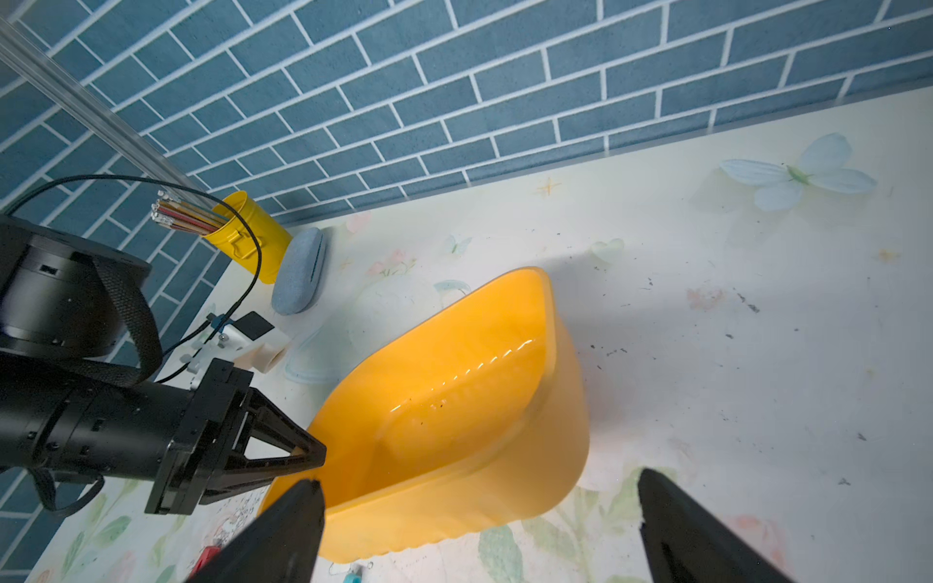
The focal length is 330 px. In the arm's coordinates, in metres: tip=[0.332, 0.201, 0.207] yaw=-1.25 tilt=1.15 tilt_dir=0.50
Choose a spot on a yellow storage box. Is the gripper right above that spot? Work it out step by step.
Yellow storage box: pixel (452, 428)
Where the gripper would land: (571, 539)
Error right in the picture ≈ -0.085 m
Error up in the picture ≈ 0.075 m
Picture right, in the arm's axes = (cos(yaw), sin(yaw)) = (cos(-1.25), sin(-1.25)) = (0.315, -0.949)
Picture up, in the arm's axes = (-sin(yaw), cos(yaw)) = (0.949, 0.315)
Move = error right * picture right + error up * picture up = -0.085 * (0.315, -0.949) + 0.075 * (0.949, 0.315) = (0.044, 0.104) m
Target = tip + move = (0.332, 0.201) + (0.044, 0.104) = (0.376, 0.305) m
Length of the move = sqrt(0.044^2 + 0.104^2) = 0.113 m
Lined up (within 0.02 m)? 0.113 >= 0.02, so no
